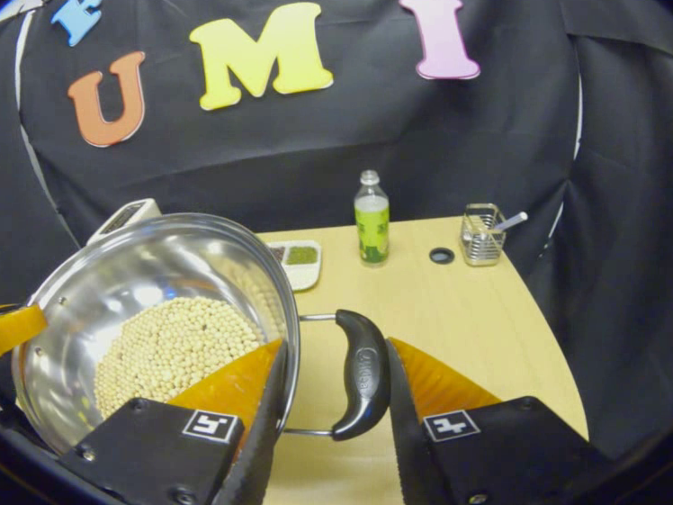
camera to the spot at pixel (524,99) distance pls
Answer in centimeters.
55.5cm

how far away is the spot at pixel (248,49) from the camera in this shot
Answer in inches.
20.7in

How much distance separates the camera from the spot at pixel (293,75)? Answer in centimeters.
57.9cm

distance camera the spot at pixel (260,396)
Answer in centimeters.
9.0cm

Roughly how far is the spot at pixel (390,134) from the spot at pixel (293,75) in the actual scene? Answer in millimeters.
300mm

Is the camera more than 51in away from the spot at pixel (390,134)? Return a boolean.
false

